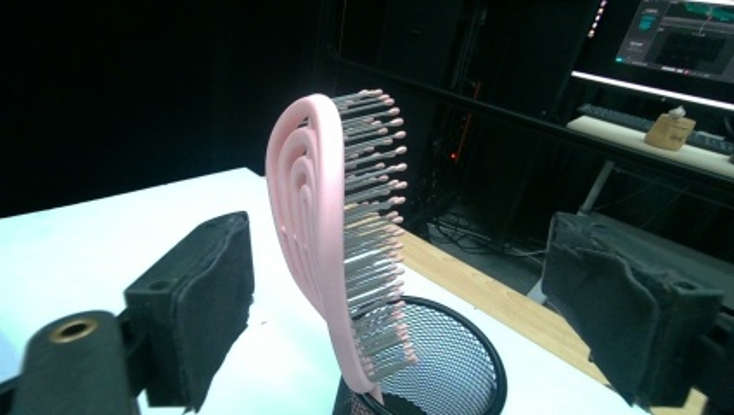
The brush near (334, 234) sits one hundred five millimetres from the camera.
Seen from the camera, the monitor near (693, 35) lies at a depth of one thousand one hundred fifty-six millimetres.
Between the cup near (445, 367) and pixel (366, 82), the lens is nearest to the cup near (445, 367).
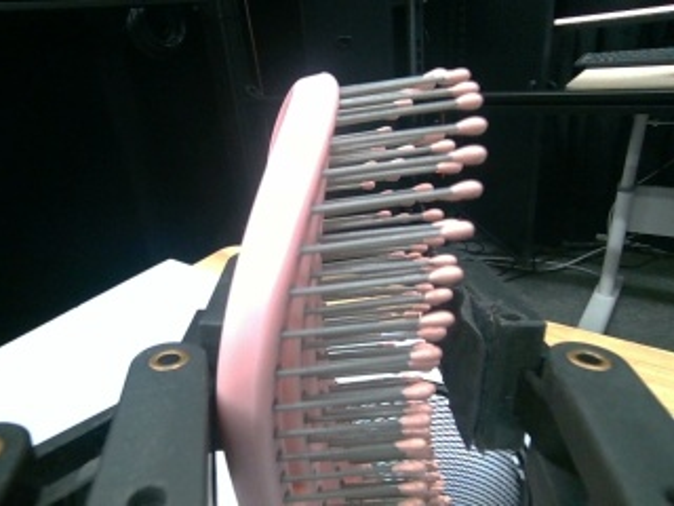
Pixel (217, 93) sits one thousand three hundred nine millimetres from the camera.
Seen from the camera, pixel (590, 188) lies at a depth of one thousand seven hundred eighty-five millimetres.
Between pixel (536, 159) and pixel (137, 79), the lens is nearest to pixel (137, 79).
